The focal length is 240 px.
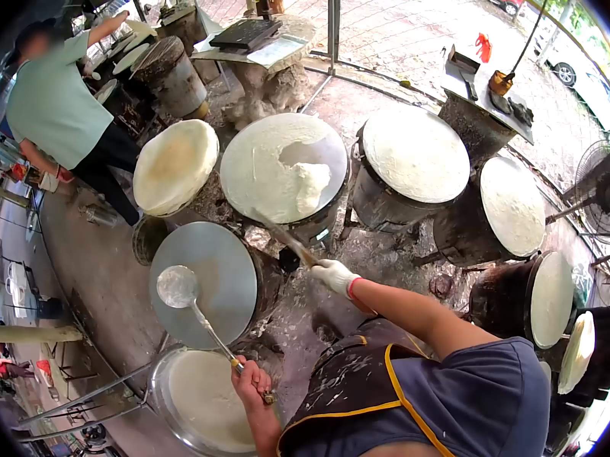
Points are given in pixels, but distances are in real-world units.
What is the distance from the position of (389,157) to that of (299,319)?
1.085 metres

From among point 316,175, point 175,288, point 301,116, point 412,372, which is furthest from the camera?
point 301,116

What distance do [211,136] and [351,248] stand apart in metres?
1.051

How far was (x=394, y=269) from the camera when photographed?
1396mm

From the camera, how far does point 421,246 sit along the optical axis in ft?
4.710

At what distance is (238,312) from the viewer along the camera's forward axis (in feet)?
1.981

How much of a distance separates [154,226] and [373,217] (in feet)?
3.976

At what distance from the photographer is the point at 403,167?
2.192 ft

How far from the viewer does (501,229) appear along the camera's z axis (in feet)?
1.961

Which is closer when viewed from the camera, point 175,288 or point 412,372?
point 412,372

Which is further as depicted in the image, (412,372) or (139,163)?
(139,163)

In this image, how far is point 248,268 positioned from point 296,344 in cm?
94.5

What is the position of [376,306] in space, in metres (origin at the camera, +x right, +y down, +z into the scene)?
(0.149, 0.161, 0.451)

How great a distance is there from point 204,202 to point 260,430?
2.837 ft

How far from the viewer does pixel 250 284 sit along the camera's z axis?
622 millimetres

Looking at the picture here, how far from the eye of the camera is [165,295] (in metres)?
0.430

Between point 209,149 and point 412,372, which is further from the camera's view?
point 209,149

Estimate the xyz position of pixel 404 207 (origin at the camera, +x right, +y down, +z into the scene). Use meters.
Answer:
(0.367, -0.077, 0.809)

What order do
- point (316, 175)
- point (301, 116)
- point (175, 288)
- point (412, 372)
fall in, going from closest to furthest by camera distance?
point (412, 372) < point (175, 288) < point (316, 175) < point (301, 116)

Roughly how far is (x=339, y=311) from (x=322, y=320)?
0.122 meters

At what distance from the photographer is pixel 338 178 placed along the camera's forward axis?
26.38 inches

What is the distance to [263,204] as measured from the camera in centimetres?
65.8

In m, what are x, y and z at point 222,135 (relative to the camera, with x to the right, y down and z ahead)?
(-0.729, -0.829, 1.869)
